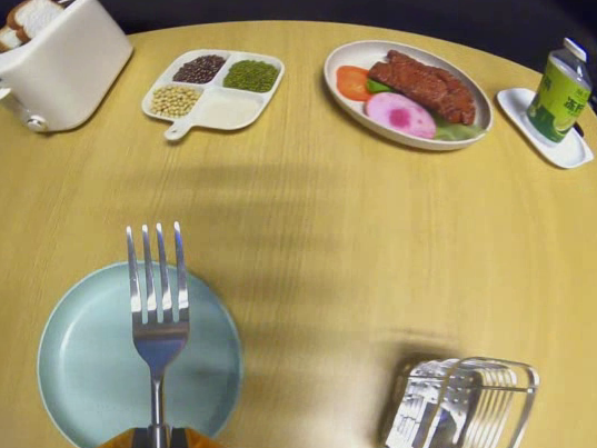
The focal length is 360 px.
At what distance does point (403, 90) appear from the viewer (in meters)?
0.394

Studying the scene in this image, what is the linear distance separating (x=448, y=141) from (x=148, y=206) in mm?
335

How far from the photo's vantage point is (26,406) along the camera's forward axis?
25.1cm

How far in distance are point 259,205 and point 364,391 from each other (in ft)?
0.704

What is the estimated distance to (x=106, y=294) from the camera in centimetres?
30.2

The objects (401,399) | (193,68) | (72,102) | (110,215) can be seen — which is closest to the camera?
(401,399)

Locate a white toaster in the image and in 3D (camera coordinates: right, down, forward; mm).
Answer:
[53, 63], at (-263, -247, 336)

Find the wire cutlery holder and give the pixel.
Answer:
(460, 422)

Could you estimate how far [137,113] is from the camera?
431mm

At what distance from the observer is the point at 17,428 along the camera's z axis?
9.32 inches

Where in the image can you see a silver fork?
[157, 300]

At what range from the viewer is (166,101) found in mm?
417

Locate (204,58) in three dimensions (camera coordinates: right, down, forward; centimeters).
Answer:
(-10.6, -27.5, 46.1)

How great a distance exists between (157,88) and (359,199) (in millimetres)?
305

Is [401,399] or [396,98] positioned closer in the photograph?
[401,399]

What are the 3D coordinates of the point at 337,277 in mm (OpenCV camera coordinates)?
(35, 51, 316)

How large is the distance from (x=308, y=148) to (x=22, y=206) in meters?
0.362

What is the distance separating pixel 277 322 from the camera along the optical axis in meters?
0.298

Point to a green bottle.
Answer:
(559, 95)

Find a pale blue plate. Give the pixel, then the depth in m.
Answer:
(89, 367), 0.270 m

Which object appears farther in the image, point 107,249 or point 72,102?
point 72,102

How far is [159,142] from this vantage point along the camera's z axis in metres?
0.401
